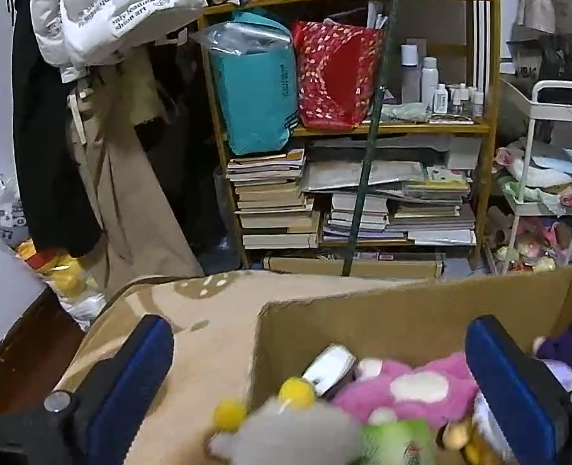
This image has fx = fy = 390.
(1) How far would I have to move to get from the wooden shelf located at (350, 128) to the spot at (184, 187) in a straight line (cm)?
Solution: 48.9cm or so.
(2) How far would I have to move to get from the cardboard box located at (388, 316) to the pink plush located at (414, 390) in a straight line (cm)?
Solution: 5.5cm or so.
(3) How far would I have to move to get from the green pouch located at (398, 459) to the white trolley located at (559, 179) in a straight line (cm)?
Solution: 81.8cm or so.
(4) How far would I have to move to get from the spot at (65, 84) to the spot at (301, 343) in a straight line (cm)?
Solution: 78.9cm or so.
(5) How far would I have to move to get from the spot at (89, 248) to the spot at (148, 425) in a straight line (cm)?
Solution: 72.7cm or so.
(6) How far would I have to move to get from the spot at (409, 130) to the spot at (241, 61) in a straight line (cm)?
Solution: 41.4cm or so.
